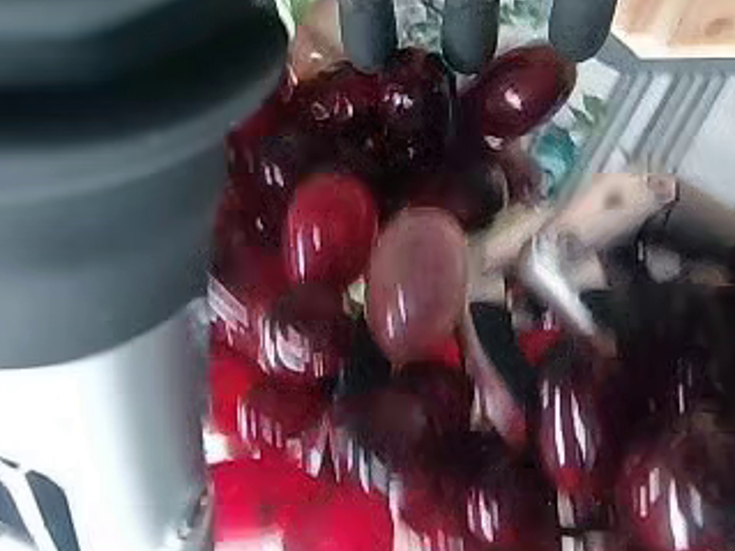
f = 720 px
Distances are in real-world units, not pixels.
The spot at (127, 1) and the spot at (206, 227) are 0.026 metres apart.
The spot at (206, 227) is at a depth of 0.073 metres.
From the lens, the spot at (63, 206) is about 0.060 metres away.
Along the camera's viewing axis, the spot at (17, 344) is 0.068 metres out.
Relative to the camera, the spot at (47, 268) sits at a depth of 0.064 metres.
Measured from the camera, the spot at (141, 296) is 0.070 metres away.
